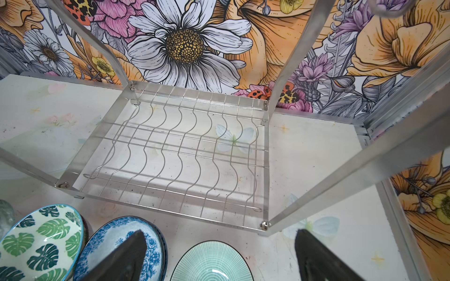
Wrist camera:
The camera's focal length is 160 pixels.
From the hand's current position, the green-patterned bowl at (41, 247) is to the left.
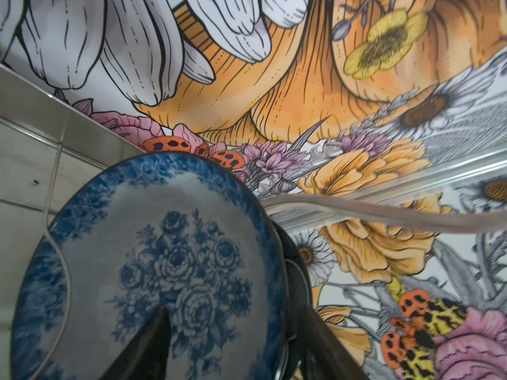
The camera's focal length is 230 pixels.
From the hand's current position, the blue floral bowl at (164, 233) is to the left.
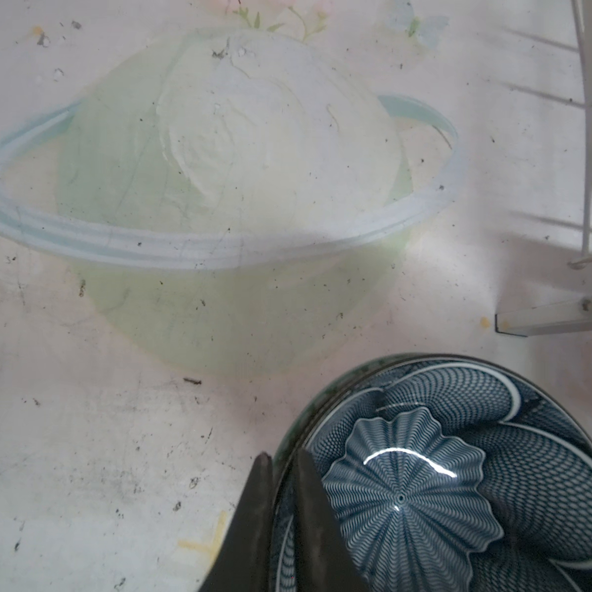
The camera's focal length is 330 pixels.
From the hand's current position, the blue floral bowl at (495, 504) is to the right.
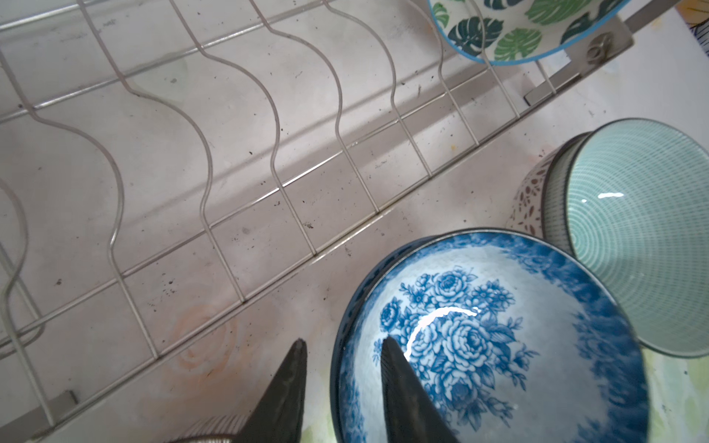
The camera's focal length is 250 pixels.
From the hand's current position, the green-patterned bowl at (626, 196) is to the right.
